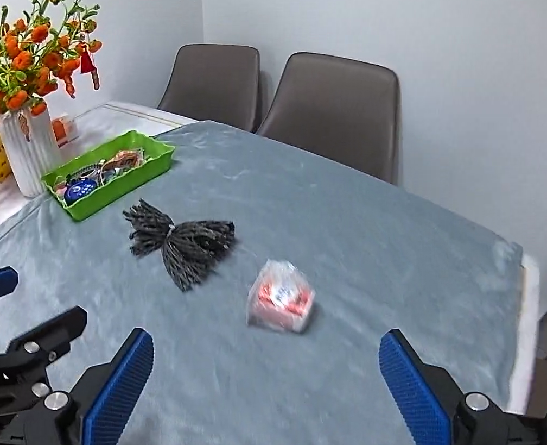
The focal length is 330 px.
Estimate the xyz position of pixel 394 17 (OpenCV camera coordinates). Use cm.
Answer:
(37.6, -64.5, 85.1)

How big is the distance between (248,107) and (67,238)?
0.83 m

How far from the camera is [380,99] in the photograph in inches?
38.59

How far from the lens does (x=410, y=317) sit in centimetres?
38.8

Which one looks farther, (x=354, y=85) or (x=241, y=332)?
(x=354, y=85)

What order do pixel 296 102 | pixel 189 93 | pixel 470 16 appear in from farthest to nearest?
pixel 189 93, pixel 296 102, pixel 470 16

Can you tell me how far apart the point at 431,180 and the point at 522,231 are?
1.271 feet

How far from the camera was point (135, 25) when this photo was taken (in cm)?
102.5

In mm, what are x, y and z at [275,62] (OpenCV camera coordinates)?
(12, -621, 1191)

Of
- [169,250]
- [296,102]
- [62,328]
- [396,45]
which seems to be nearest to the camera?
[62,328]

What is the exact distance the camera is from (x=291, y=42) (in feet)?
3.63

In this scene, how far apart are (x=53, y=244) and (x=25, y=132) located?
0.648ft

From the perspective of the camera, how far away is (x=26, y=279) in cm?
41.1

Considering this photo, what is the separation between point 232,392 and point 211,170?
17.24 inches

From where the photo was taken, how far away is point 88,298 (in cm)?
39.6

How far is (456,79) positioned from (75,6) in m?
0.99

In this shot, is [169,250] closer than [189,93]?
Yes

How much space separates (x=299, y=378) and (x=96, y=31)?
120.2 centimetres

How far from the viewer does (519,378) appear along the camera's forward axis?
31.3cm

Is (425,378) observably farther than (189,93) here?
No

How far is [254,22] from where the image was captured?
113.7cm

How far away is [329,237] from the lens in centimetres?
50.2

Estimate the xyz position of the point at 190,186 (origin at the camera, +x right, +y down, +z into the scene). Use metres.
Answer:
(-0.152, -0.067, 0.598)
